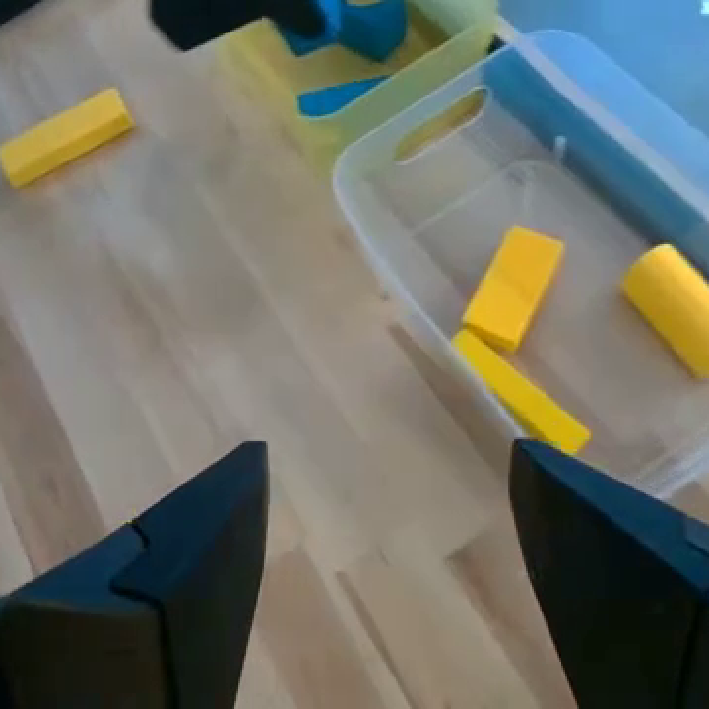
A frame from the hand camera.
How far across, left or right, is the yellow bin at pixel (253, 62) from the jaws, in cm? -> left: 7.1 centimeters
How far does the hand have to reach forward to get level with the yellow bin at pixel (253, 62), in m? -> 0.396 meters
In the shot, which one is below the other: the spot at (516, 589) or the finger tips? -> the spot at (516, 589)
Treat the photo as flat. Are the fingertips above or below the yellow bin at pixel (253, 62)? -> below
